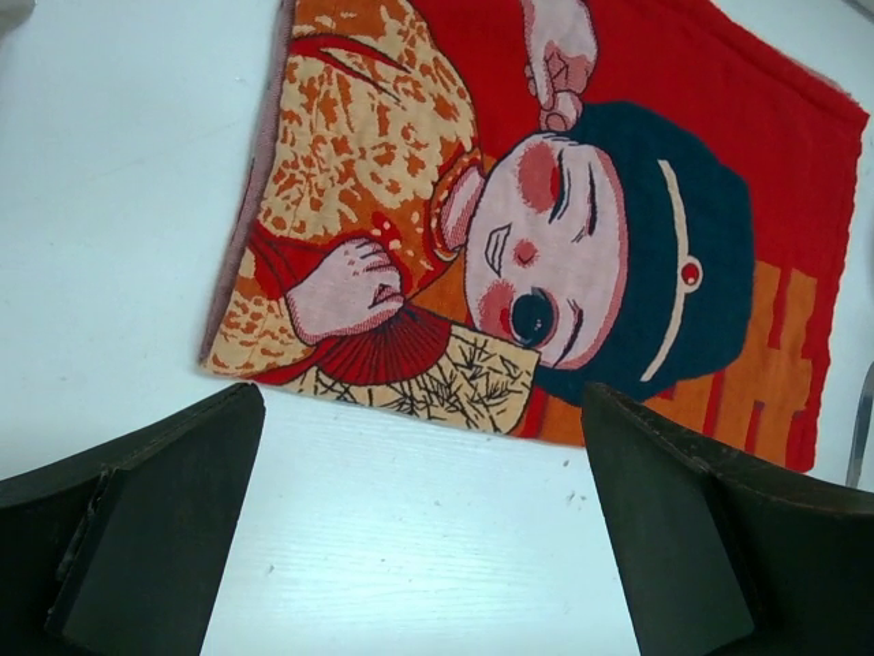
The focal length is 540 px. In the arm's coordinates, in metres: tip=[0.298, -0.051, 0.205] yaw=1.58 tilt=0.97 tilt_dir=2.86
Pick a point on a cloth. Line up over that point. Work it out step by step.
Cloth: pixel (514, 201)
Going straight down, the gripper lands at: (313, 369)
Gap right in the image ≈ 0.139 m
Gap up in the image ≈ 0.115 m
Image right, in the arm's axes = (cos(yaw), sin(yaw)) = (cos(1.58), sin(1.58)) = (-0.009, 1.000)
Image up, in the arm's axes = (-sin(yaw), cos(yaw)) = (-1.000, -0.009)
Move = gap right × image right + gap up × image up = 0.139 × (-0.009, 1.000) + 0.115 × (-1.000, -0.009) = (-0.116, 0.138) m
New position = tip + move = (0.298, -0.051) + (-0.116, 0.138) = (0.182, 0.087) m
Length of the move = √((-0.116)² + 0.138²) = 0.180 m
Lined up before moving (within 0.02 m)? 0.180 ≥ 0.02, so no
